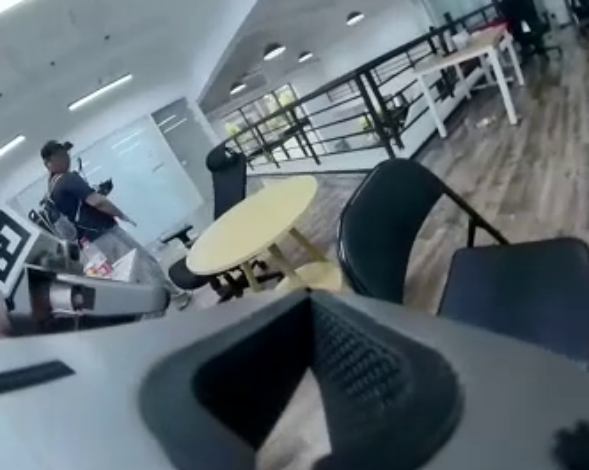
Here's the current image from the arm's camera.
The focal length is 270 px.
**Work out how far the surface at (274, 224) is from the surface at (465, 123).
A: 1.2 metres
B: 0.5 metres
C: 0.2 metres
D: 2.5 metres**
D

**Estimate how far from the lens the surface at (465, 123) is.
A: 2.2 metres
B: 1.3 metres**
A

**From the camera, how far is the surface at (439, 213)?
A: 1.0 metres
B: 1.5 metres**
B

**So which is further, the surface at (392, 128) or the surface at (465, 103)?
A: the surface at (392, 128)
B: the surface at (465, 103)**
B

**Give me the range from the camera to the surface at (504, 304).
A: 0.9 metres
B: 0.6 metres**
B

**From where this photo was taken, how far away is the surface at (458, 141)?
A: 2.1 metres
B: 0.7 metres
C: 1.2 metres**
A

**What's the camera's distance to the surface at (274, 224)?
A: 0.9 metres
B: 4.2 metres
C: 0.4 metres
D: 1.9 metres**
A

